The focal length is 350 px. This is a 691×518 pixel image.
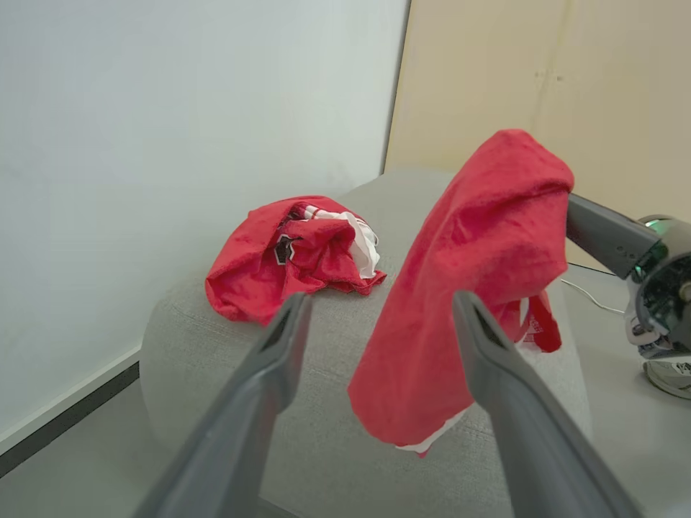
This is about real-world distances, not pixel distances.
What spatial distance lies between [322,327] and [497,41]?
132.4cm

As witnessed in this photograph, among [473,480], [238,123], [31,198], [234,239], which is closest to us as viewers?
[473,480]

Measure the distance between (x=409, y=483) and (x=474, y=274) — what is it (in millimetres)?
277

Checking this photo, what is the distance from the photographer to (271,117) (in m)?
0.88

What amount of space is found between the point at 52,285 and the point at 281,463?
17.28 inches

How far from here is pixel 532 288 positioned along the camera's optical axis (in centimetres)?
15.4

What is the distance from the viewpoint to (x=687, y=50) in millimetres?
1021

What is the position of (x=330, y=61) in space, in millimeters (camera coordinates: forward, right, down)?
(1030, -43, -567)

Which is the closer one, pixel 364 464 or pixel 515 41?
pixel 364 464

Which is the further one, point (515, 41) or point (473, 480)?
point (515, 41)

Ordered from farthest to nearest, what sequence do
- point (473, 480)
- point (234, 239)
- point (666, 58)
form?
1. point (666, 58)
2. point (234, 239)
3. point (473, 480)

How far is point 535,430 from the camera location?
0.06 metres

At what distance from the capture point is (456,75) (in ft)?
4.34

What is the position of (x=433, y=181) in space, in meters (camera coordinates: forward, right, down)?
(0.958, 0.243, -0.212)

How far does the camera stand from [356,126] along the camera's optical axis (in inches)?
51.76

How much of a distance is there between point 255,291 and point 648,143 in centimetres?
149.1

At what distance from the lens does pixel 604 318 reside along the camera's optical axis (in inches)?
44.24

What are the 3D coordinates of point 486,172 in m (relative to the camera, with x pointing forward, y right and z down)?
(0.176, 0.072, -0.044)

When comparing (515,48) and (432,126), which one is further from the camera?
(432,126)

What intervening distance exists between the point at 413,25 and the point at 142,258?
1.26 metres

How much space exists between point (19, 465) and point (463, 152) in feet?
5.04

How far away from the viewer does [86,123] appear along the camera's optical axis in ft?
1.73

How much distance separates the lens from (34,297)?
52.2cm
